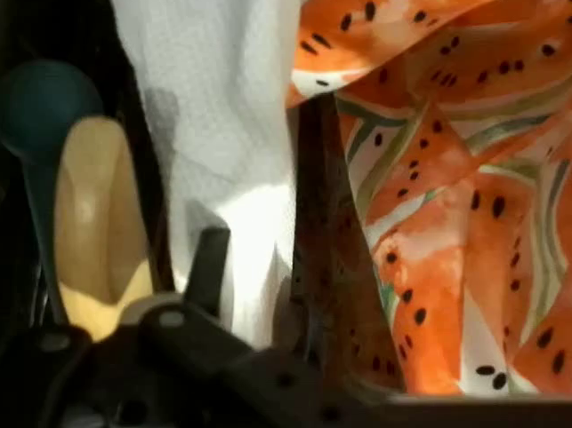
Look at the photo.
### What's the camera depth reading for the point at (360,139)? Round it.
0.29 m.

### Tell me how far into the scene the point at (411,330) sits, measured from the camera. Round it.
0.26 m.

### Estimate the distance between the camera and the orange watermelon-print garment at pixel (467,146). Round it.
0.26 m.

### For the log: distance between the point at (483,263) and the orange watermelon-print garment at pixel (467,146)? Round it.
0.05 m.

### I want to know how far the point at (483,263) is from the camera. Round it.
0.25 m.

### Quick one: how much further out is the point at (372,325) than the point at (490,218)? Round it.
0.12 m.

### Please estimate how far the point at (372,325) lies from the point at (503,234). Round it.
0.15 m.

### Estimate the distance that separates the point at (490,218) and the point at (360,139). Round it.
0.07 m.

